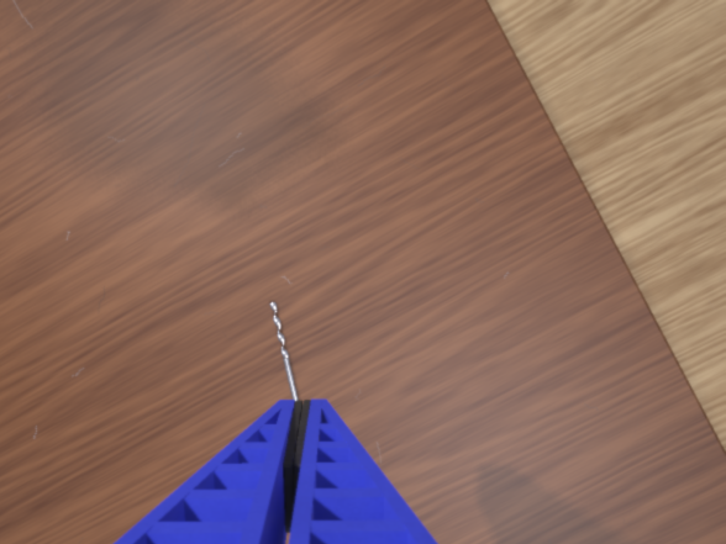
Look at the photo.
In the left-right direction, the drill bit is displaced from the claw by 2.0 cm left.
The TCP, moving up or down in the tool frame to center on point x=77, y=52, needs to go 13.2 cm up.
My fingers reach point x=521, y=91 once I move 10.5 cm right, 10.9 cm up and 17.0 cm forward.
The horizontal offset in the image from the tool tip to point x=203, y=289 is 6.6 cm left.
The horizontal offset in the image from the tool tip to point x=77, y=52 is 13.3 cm left.
